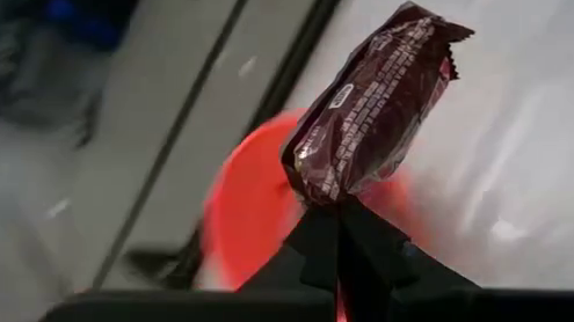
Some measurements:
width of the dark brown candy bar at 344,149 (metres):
0.026
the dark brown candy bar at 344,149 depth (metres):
0.093
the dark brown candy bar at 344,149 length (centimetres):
6.0
